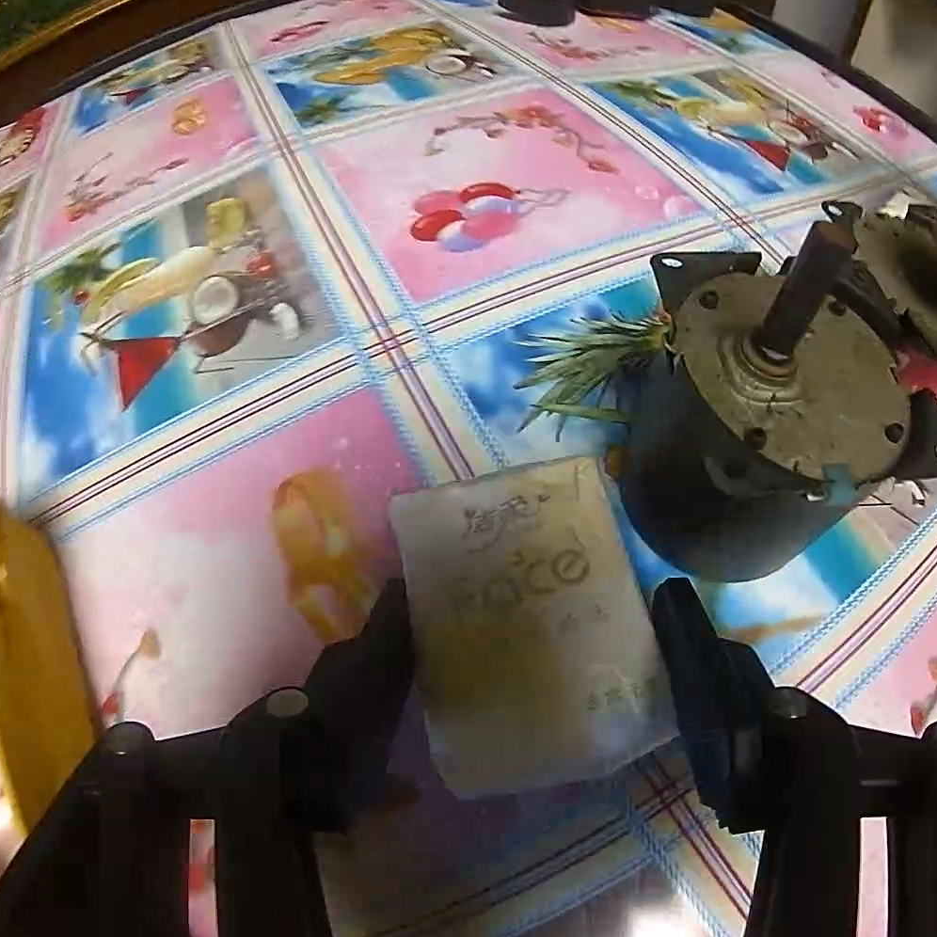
is the small white tissue pack less than 7 cm across
(Y/N)
Y
What horizontal direction, left or right, takes the shaft to the small white tissue pack in this picture?
left
vertically in the picture, does the small white tissue pack go down or up to reach the shaft?
up
